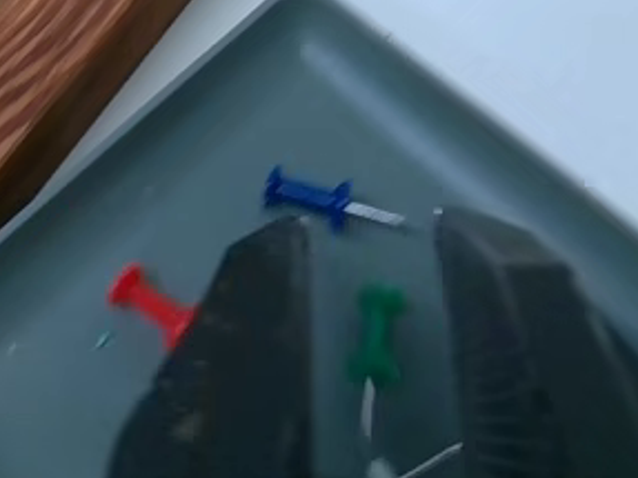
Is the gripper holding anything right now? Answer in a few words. No, its jaws are open.
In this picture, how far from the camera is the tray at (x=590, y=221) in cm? 13 cm
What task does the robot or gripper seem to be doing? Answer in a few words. Picking up pushpins from a tray.
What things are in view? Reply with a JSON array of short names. ["blue pushpin", "red pushpin", "green pushpin", "grey tray", "brown wooden object", "white surface", "dark gripper jaws"]
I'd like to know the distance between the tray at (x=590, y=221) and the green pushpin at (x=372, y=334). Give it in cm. 4 cm
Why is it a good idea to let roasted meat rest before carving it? Resting helps the meat keep more of its juices when it is cut.
